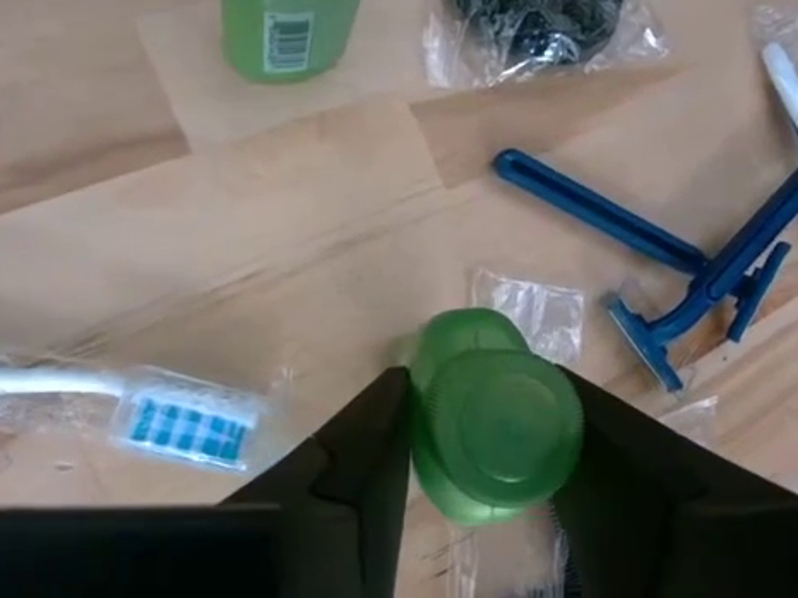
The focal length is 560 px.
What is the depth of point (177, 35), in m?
0.17
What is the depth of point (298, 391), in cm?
16.3
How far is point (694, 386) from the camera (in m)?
0.20
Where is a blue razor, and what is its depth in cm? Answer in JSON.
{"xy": [720, 278], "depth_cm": 19.3}
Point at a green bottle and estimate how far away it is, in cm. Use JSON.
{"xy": [286, 16], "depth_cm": 13.7}
